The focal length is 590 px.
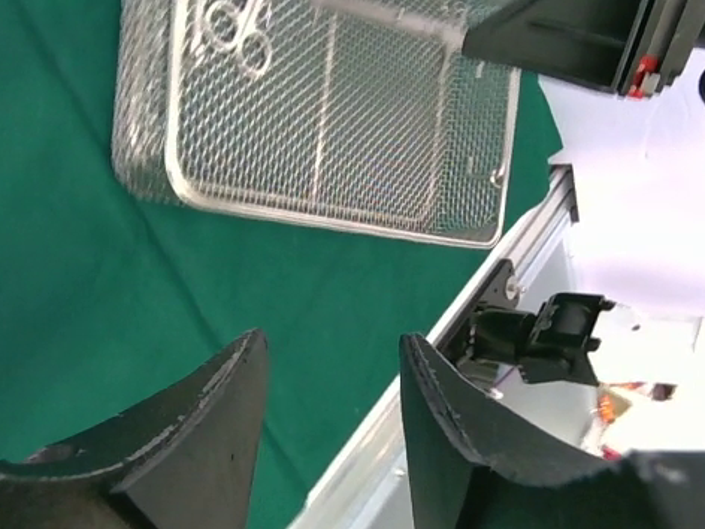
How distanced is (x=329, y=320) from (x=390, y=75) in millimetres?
212

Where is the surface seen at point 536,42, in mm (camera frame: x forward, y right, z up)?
(294, 92, 111)

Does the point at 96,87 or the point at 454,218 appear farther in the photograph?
the point at 454,218

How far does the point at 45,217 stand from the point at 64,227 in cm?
1.1

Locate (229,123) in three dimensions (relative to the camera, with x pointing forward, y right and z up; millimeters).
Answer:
(381, -80, 91)

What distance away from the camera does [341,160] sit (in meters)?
0.462

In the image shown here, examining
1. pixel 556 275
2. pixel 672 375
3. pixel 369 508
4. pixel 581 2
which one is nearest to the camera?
pixel 581 2

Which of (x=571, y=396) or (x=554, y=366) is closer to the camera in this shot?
(x=554, y=366)

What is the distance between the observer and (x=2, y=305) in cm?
28.8

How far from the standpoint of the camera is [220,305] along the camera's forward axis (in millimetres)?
389

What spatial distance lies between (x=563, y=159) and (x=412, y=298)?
1.279 feet

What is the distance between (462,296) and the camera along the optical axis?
0.636m

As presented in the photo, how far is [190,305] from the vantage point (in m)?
0.372

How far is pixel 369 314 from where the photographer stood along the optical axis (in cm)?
51.4

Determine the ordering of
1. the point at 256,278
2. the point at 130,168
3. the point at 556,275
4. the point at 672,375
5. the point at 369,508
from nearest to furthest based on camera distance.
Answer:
the point at 130,168
the point at 256,278
the point at 672,375
the point at 369,508
the point at 556,275

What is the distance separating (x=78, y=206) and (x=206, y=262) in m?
0.089

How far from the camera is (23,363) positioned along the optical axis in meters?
0.298

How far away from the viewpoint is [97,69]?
1.023 feet

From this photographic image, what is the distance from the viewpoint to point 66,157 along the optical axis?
304 millimetres

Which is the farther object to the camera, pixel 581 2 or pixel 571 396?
pixel 571 396

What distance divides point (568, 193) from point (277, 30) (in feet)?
1.877

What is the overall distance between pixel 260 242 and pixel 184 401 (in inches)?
12.53

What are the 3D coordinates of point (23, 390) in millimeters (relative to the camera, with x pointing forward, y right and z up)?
(299, -169, -65)
